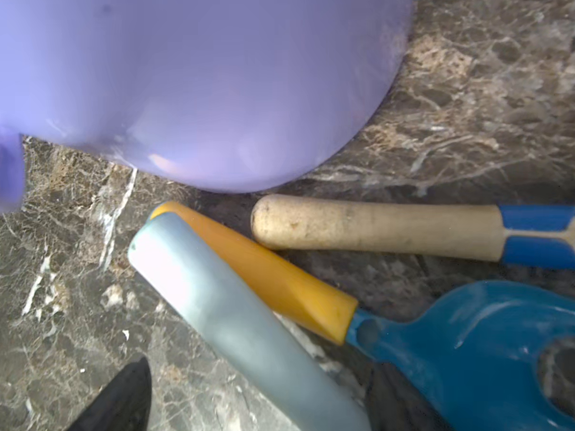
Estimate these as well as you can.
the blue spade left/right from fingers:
right 1.7 inches
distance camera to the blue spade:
4.6 inches
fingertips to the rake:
2.8 inches
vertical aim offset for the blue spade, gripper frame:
up 1.0 inches
